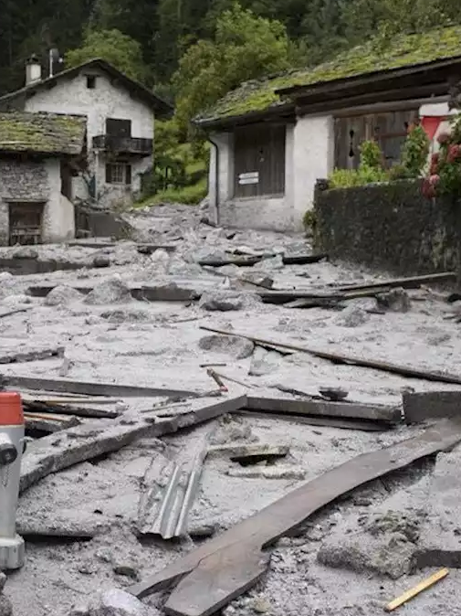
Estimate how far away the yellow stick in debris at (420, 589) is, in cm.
395.3
